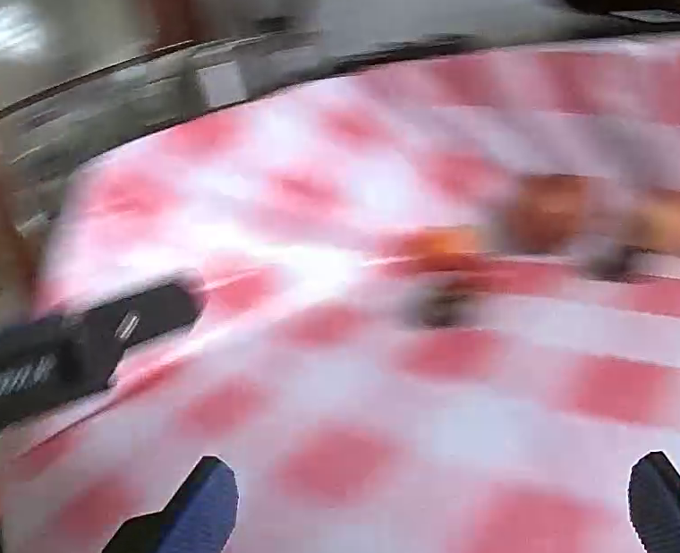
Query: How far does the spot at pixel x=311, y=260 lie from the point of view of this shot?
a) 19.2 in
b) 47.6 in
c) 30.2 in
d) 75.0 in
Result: a) 19.2 in
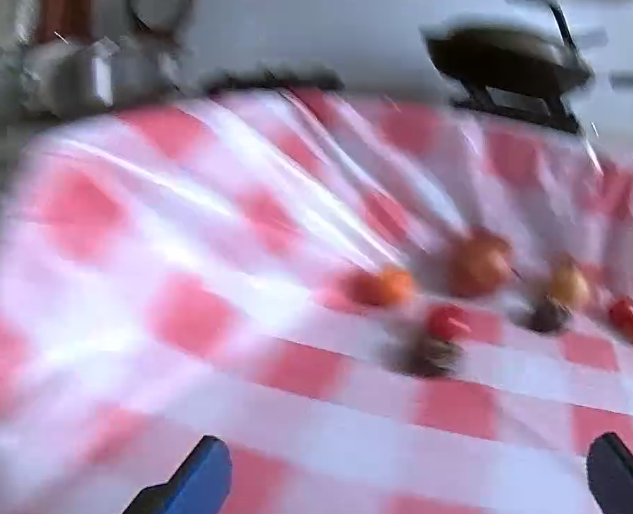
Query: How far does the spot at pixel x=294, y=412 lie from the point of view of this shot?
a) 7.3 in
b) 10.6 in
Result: b) 10.6 in
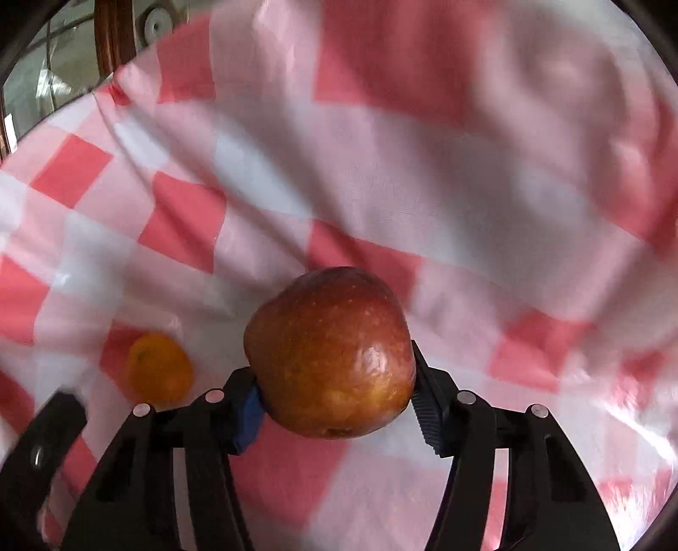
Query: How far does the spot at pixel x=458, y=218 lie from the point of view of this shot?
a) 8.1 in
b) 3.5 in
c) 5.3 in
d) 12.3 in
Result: b) 3.5 in
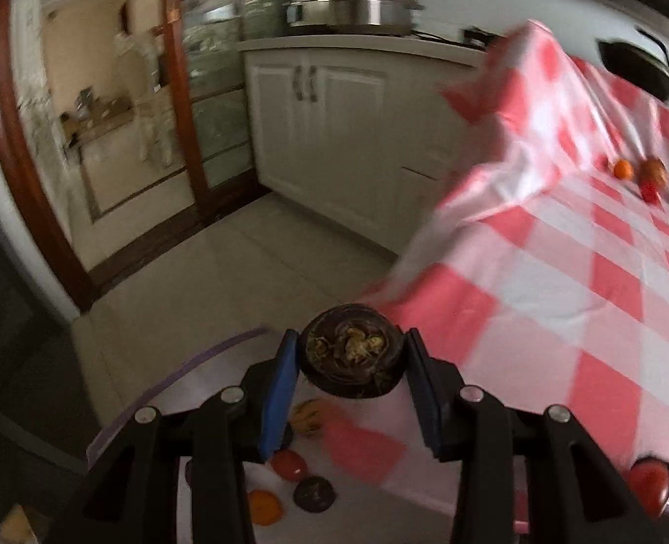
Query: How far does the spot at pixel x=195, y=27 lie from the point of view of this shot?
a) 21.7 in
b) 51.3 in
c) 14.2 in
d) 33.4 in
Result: d) 33.4 in
